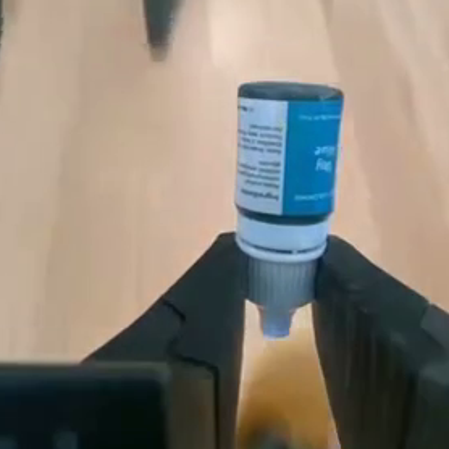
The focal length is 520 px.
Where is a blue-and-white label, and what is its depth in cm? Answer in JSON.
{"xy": [286, 130], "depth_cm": 9.3}
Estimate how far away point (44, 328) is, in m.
0.26
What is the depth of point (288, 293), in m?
0.10
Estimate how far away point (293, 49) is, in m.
0.40
